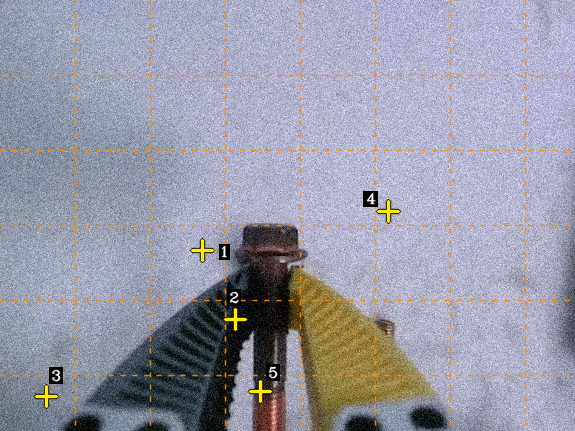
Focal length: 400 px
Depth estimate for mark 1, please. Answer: Approximately 20 cm.
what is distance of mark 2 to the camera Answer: Approximately 11 cm.
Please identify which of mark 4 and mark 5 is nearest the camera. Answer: Mark 5.
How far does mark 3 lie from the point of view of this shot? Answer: Approximately 20 cm.
